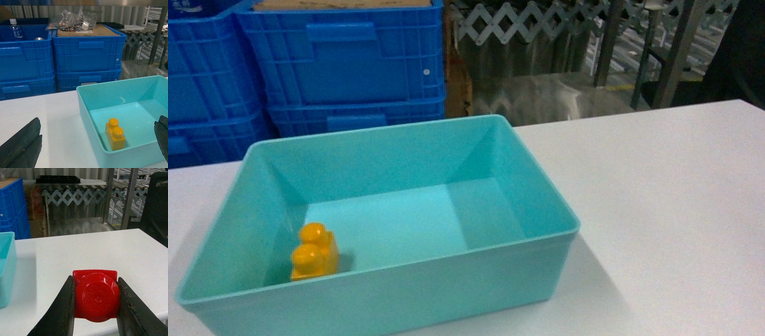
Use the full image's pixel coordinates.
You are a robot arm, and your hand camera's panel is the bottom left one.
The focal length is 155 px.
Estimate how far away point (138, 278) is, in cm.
50.0
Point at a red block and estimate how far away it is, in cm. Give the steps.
Pixel: (96, 296)
Edge pixels: (95, 269), (98, 322)
Span in pixels = √((98 - 95)² + (322 - 269)²) = 53 px
Actual span ≈ 3.0 cm
Depth = focal length × actual span / span in pixels = 155 × 3.0 / 53 = 8.8 cm
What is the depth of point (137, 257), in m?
0.609
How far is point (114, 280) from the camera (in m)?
0.095
